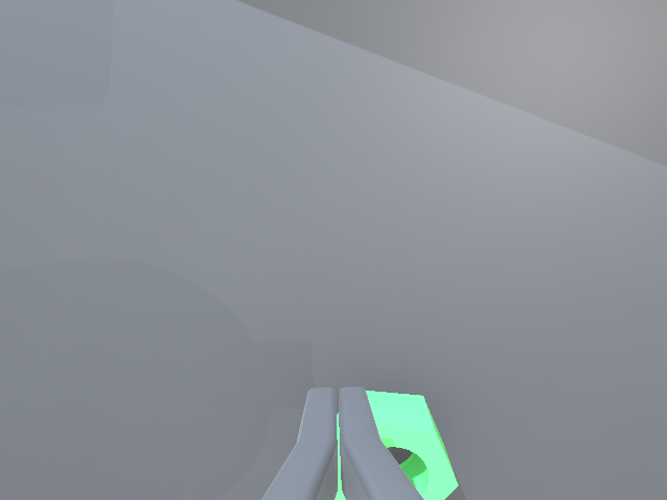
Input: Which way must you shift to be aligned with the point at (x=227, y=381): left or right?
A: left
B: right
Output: A
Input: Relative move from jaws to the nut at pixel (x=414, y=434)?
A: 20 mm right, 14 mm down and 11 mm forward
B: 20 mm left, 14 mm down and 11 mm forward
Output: A
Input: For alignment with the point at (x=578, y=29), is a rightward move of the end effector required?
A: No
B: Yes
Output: B
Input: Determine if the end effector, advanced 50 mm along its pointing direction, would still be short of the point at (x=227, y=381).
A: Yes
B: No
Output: B
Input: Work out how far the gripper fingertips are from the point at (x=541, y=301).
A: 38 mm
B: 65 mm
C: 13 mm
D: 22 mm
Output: B
